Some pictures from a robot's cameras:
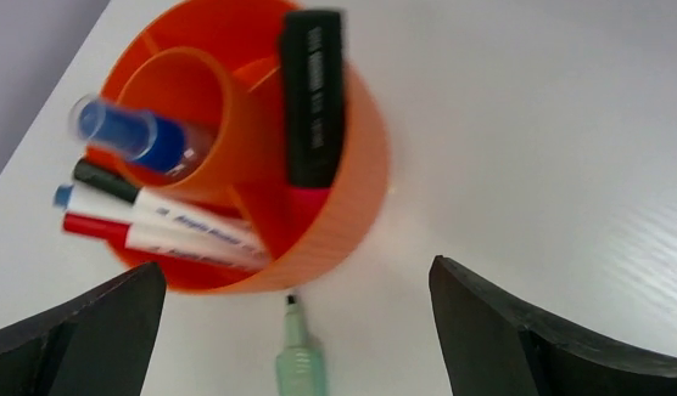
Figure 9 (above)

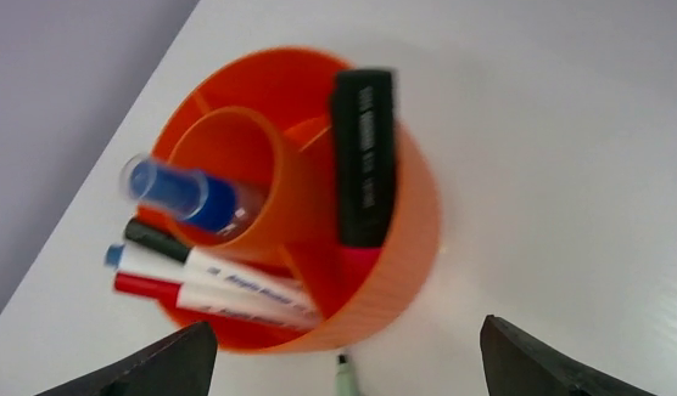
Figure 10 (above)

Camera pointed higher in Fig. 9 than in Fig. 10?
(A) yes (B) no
B
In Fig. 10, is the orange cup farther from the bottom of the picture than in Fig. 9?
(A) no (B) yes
A
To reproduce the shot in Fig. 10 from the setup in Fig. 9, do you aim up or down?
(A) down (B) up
B
